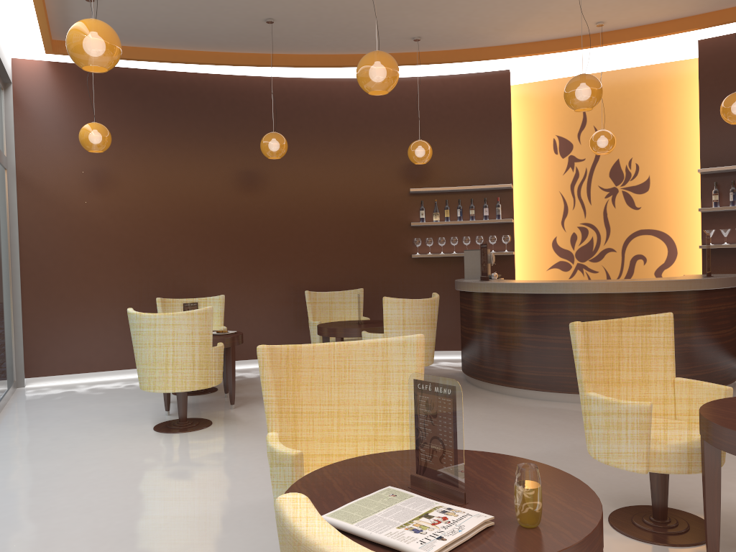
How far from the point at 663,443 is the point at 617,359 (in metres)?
0.60

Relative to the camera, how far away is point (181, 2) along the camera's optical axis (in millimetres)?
6414

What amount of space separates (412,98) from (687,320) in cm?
461

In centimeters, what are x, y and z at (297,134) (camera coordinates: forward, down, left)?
(845, -187, 93)

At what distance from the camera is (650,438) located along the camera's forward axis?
9.90 feet

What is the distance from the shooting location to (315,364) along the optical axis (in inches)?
109

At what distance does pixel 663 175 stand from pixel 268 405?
24.3 ft

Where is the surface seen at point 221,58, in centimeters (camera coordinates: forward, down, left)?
(793, -271, 182)

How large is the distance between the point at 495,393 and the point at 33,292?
17.6ft

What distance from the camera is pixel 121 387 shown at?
7.19 metres

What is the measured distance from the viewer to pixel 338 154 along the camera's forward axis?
8541 millimetres

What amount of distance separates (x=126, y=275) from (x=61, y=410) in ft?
7.08

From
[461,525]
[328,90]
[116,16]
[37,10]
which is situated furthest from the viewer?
[328,90]

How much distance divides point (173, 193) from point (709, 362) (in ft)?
20.5

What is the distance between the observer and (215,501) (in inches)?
143

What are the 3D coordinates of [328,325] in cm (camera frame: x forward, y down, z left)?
(667, 52, 42)

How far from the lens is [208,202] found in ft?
26.8

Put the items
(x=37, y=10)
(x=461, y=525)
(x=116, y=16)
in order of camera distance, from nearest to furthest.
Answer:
(x=461, y=525) → (x=37, y=10) → (x=116, y=16)

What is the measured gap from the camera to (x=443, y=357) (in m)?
8.70

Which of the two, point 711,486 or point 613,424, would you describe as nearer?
point 711,486

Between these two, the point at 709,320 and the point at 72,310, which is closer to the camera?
the point at 709,320

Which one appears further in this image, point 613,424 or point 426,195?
point 426,195

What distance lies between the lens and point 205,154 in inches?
320
